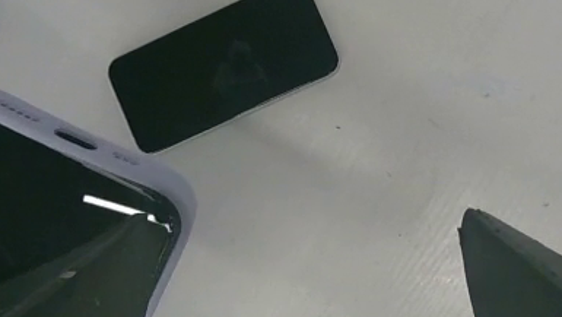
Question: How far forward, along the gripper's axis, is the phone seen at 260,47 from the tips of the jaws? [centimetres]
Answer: Looks like 20.7 cm.

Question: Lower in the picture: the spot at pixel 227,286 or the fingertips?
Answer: In the picture, the spot at pixel 227,286 appears lower than the fingertips.

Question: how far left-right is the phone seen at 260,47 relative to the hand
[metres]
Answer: Around 0.033 m to the left.

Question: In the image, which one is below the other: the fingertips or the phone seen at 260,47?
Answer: The fingertips appear below the phone seen at 260,47 in the image.

